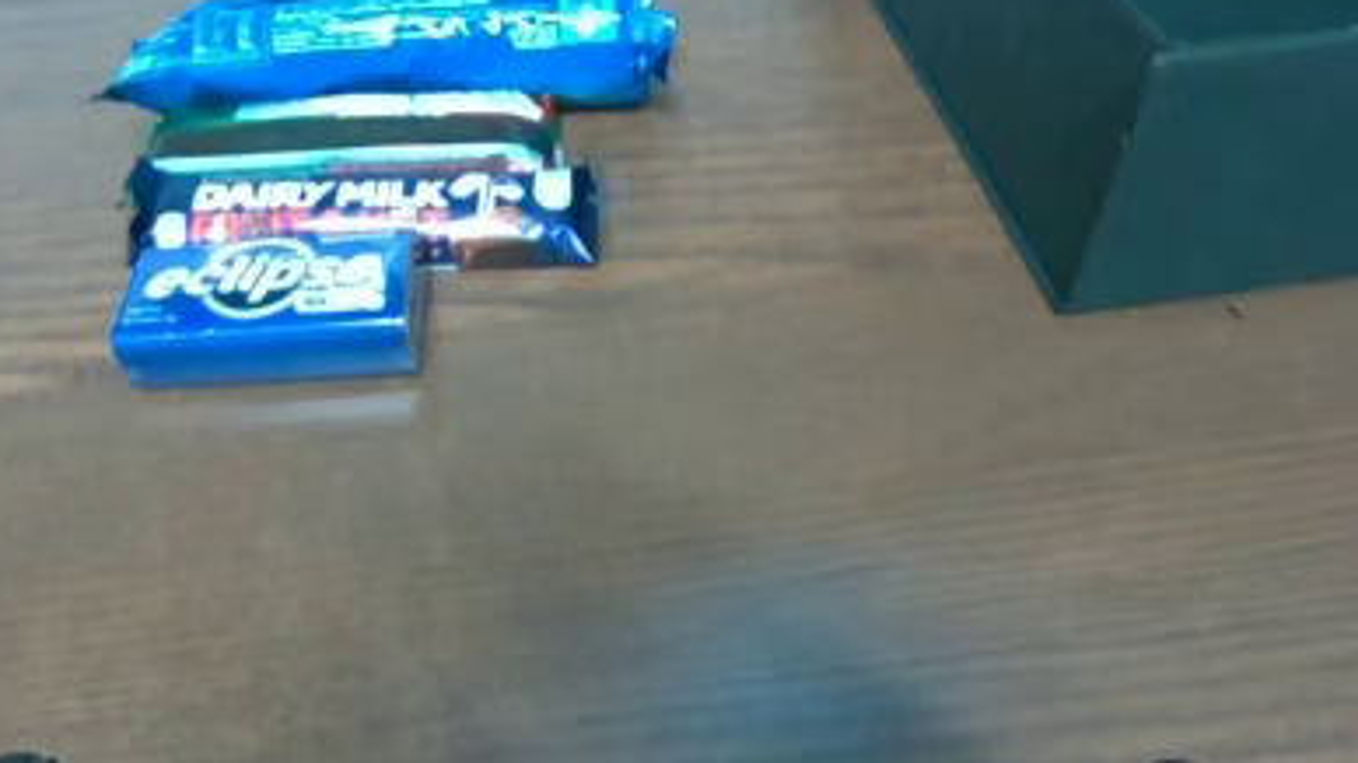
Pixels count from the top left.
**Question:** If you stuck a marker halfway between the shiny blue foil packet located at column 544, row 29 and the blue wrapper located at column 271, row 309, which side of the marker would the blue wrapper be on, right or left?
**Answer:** left

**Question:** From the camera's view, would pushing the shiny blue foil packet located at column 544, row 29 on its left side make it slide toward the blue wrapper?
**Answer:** no

